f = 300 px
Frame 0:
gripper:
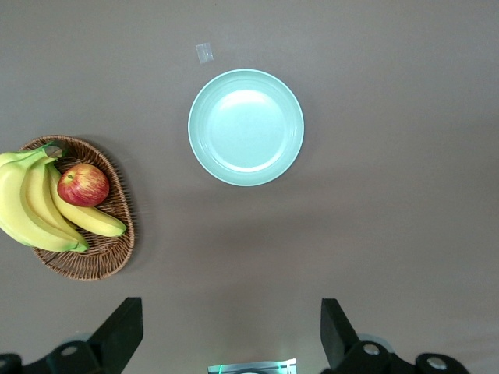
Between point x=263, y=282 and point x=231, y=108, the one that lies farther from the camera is point x=263, y=282.
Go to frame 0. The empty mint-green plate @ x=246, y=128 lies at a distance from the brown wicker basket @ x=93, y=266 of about 397 millimetres.
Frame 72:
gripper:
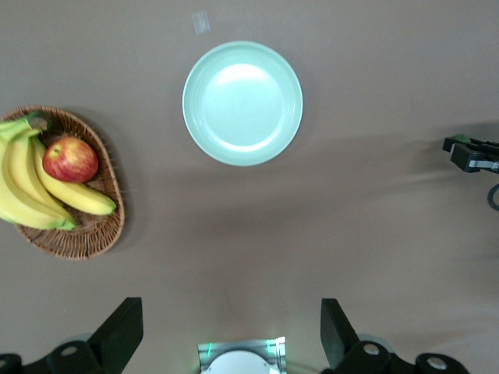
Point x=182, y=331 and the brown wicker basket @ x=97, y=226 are 291 millimetres apart.
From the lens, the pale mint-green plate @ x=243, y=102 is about 512 millimetres away.
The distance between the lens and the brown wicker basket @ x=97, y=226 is 569 millimetres.
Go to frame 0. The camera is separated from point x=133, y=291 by 621 millimetres.
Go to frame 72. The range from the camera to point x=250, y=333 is 664 millimetres.
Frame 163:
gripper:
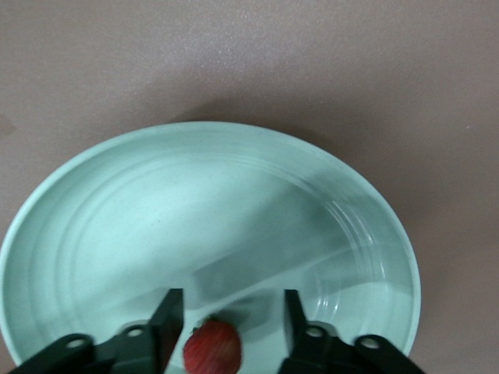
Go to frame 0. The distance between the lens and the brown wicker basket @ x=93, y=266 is 586 millimetres.
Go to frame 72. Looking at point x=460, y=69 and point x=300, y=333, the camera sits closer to point x=460, y=69.
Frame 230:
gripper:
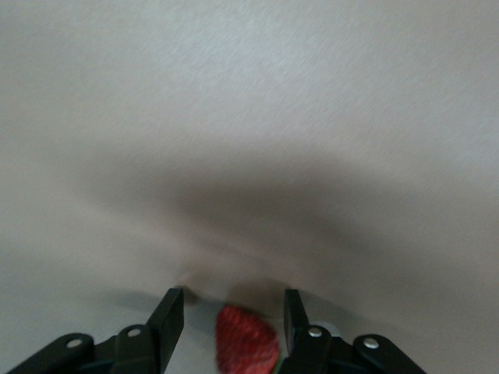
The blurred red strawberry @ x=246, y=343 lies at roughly 142 millimetres from the camera.
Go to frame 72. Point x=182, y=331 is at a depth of 657 millimetres.
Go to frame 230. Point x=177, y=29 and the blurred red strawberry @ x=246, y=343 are 144 millimetres apart.
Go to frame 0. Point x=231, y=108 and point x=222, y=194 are 157 millimetres apart.
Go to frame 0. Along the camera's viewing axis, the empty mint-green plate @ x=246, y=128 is 533 millimetres out.
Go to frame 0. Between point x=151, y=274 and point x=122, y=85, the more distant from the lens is point x=151, y=274.
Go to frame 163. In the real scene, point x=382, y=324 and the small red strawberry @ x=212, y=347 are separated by 89 millimetres, point to point.
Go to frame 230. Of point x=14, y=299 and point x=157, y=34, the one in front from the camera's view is point x=157, y=34.
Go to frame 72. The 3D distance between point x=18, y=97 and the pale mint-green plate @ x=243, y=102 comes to 376 millimetres.
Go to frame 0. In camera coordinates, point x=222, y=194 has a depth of 568 millimetres.
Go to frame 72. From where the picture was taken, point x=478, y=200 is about 581 millimetres away.
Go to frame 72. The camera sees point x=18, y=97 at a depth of 504 millimetres.
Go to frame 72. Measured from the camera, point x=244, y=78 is 500 millimetres away.
